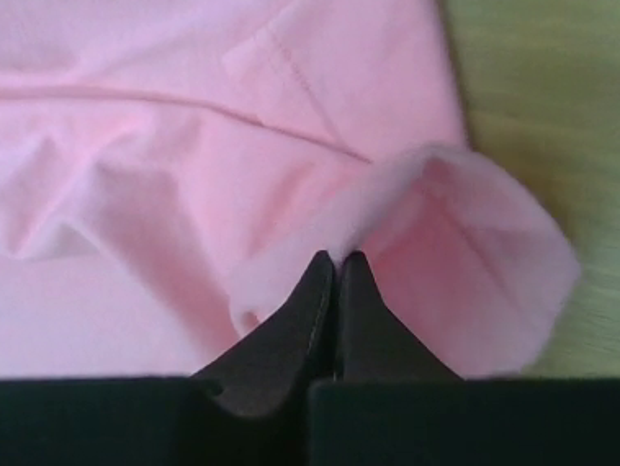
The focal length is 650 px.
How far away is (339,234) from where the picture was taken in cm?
20.0

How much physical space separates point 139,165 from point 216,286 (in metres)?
0.056

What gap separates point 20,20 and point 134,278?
11.1 cm

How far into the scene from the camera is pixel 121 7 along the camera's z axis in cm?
24.0

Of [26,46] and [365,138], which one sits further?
[26,46]

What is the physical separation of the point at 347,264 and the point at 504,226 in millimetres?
87

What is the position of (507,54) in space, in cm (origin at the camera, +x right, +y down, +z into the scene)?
(6.2, -5.6, 19.5)

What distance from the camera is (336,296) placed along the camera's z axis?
4.64 inches

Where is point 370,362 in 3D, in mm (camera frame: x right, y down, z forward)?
(8, 17, 86)

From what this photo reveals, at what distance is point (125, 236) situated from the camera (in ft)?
0.855

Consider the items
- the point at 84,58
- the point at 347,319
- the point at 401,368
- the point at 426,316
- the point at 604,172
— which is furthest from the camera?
the point at 84,58

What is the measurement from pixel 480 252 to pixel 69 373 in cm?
20.7

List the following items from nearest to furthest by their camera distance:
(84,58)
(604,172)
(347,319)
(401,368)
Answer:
(401,368), (347,319), (604,172), (84,58)

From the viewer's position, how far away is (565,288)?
0.209 metres

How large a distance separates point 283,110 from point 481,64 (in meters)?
0.070

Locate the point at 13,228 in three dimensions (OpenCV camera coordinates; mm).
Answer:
(-124, -3, 283)

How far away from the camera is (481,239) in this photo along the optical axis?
21.0 cm

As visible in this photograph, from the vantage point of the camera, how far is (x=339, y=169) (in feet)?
0.732

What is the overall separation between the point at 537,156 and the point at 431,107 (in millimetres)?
38

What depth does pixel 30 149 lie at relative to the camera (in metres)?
0.268

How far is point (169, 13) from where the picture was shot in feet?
0.765

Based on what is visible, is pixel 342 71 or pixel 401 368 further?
pixel 342 71

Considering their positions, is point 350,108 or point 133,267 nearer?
point 350,108
